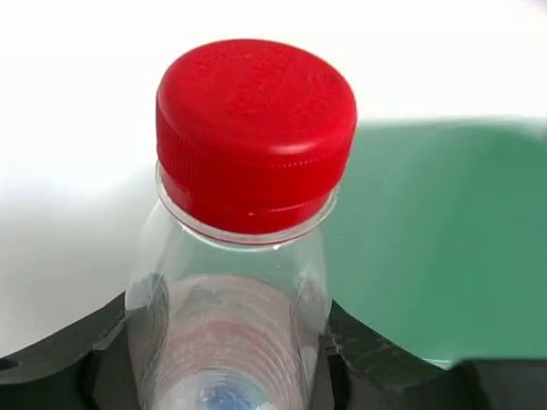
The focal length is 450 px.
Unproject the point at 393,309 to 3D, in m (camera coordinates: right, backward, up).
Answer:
(0.119, -0.442, -0.104)

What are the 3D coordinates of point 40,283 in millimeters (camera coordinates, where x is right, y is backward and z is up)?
(-193, -352, -65)

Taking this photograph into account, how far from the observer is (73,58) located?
0.338 metres

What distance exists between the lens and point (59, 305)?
1.186 ft

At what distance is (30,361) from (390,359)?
0.205 ft

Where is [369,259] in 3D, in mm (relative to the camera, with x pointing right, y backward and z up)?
(96, -451, -56)

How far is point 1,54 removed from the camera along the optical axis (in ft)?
1.027

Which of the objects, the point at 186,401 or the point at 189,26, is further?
the point at 189,26

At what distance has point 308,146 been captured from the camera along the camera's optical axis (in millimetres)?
68

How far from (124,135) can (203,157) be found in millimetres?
326

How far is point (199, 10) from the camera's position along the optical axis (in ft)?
1.264

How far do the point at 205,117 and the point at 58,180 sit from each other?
32.4 centimetres

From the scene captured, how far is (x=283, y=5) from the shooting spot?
0.426 meters

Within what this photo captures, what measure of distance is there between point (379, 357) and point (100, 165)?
0.333m

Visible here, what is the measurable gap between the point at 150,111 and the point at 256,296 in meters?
0.314

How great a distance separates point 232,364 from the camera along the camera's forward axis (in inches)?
3.92

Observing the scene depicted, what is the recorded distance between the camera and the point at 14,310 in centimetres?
34.5

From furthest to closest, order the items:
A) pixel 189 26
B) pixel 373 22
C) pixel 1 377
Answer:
pixel 373 22, pixel 189 26, pixel 1 377

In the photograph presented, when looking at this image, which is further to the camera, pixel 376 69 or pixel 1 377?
pixel 376 69

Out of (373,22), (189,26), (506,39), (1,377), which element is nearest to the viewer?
(1,377)

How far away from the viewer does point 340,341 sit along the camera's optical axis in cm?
8.7

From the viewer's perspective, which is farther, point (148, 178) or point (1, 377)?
point (148, 178)

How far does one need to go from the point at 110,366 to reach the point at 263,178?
0.165 ft
